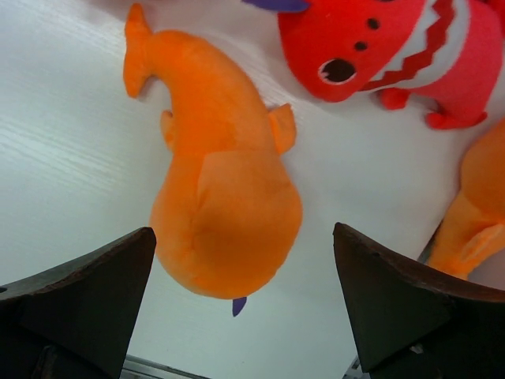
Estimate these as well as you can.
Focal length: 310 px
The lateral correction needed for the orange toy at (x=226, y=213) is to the left.
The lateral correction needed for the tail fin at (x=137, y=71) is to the left.
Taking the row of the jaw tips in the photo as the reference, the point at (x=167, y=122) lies above it.
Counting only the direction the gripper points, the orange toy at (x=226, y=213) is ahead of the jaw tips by 4 cm.
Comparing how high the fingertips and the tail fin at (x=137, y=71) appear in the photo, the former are lower.
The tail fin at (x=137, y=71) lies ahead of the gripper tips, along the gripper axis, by 15 cm.
